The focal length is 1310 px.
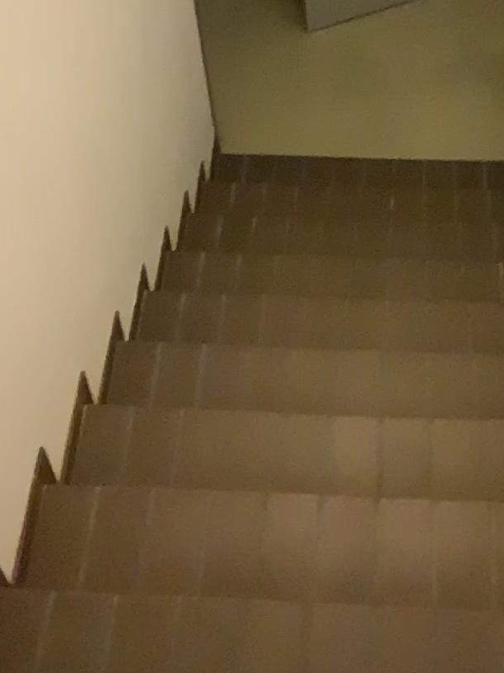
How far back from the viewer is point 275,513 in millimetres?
2582

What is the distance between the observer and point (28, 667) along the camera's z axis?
7.08ft

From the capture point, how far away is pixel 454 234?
3.96 metres

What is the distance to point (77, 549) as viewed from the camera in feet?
8.04

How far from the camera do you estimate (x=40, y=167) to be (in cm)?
248

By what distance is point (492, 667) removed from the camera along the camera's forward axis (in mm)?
2170

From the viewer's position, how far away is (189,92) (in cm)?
422

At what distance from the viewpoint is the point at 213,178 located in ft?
14.7

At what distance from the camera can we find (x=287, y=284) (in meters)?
3.62
